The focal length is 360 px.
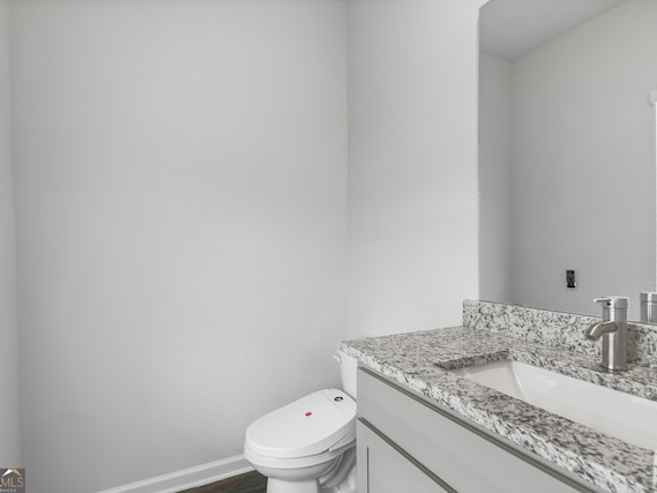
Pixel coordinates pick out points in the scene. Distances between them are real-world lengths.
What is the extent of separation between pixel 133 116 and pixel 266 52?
80 centimetres

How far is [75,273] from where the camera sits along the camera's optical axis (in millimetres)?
1620

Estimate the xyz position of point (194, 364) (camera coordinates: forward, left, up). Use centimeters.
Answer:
(184, 69, -61)

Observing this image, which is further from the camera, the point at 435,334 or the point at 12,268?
the point at 12,268

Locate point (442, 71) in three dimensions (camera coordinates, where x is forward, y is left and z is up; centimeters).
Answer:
(147, -46, 71)

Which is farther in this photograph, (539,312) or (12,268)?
(12,268)

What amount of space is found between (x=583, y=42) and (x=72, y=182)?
198cm

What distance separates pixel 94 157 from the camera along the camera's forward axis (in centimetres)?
165

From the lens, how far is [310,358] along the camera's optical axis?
7.02 ft

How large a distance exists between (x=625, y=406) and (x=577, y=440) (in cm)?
32

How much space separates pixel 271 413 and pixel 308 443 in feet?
1.09

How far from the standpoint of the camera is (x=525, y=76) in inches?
46.2

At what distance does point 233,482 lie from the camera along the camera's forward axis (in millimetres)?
1861

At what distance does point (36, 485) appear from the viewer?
1.55 m

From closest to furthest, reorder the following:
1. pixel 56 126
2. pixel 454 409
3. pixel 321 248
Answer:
1. pixel 454 409
2. pixel 56 126
3. pixel 321 248

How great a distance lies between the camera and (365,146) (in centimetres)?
205

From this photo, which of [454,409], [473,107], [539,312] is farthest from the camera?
[473,107]

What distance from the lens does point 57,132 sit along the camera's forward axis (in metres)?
1.59

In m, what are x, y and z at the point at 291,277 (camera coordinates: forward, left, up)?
(2.08, 0.22, -0.18)

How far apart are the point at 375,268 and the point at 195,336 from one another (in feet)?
3.31

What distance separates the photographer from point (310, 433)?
1504mm

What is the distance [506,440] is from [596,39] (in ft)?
3.40
